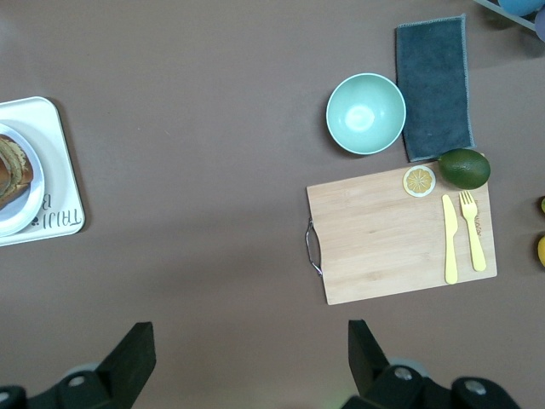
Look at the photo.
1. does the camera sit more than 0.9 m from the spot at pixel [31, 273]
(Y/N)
N.
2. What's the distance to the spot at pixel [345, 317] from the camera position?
0.654 m.
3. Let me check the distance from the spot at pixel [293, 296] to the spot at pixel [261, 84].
0.409 m.
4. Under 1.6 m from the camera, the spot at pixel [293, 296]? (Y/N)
Y.
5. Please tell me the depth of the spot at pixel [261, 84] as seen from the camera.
0.599 m.
